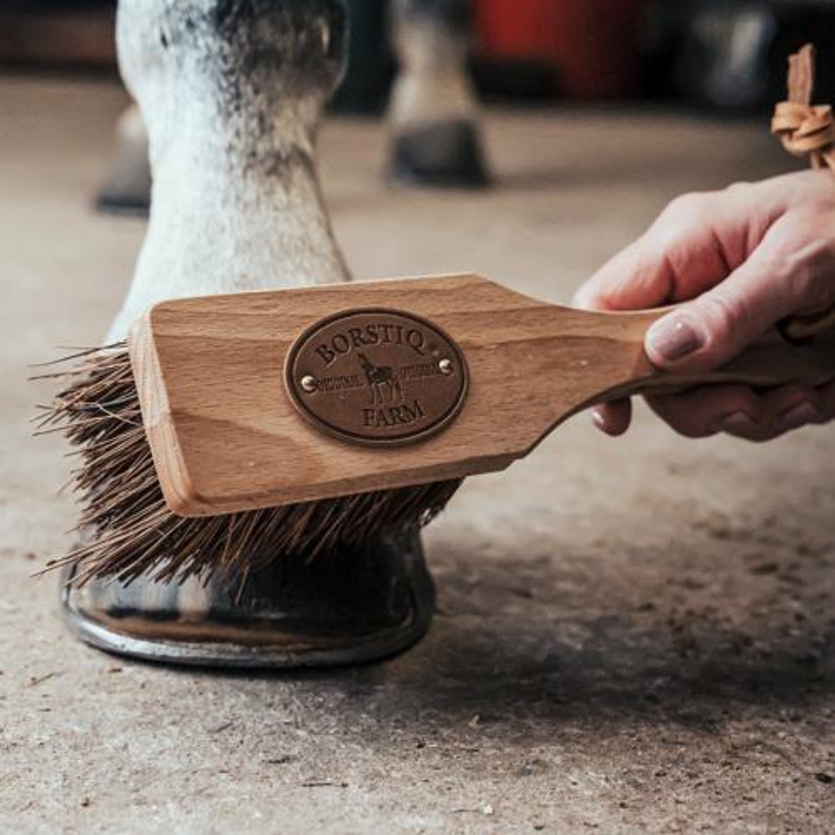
Of the engraved leather badge at [376, 376] and the spot at [20, 506], the camera is farther from the spot at [20, 506].
The direct distance between the spot at [294, 480] and the engraved leather badge at [376, 376] works out to 4.5cm.
From the lens, the spot at [294, 480] is about 65.1cm away.
The depth of the spot at [521, 384] is 69.7cm.
The camera sees the spot at [209, 82] at a depth of 77.5cm.
